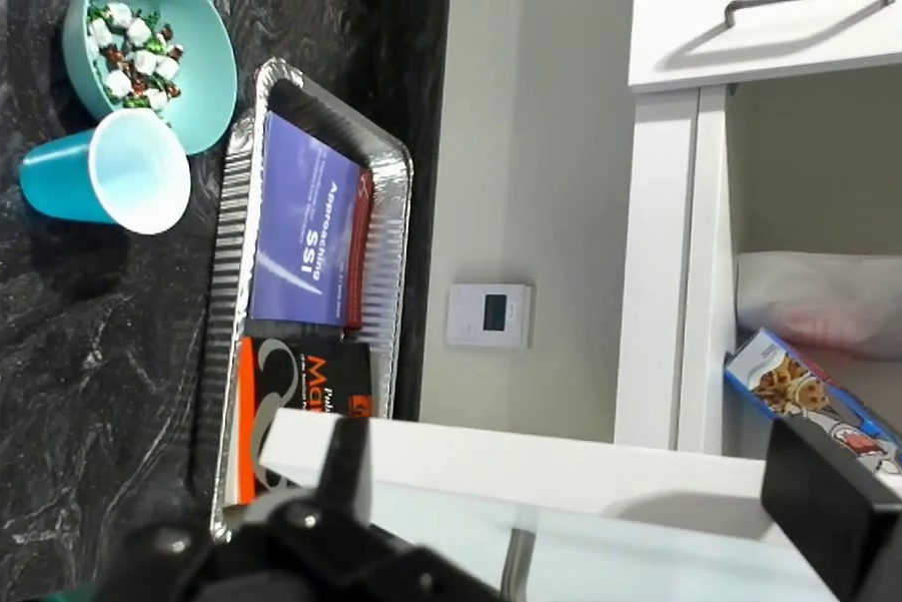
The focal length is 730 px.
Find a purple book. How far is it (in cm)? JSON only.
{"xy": [309, 173], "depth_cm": 89.4}
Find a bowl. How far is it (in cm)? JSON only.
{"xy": [198, 111], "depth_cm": 76.1}
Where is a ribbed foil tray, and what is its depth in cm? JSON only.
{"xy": [291, 96], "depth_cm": 86.1}
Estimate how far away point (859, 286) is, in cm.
64.8
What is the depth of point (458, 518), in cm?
23.0
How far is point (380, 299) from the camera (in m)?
1.051
